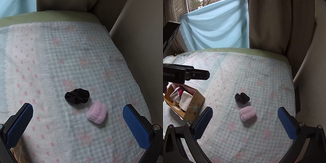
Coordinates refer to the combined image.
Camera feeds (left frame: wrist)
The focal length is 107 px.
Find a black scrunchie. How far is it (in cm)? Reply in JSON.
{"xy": [77, 96], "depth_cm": 32.6}
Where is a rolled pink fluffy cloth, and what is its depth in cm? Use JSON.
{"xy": [97, 114], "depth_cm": 30.3}
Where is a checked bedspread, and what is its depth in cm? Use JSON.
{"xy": [60, 54], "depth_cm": 42.9}
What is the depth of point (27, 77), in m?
0.35
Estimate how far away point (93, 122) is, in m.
0.34
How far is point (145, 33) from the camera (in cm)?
49.5
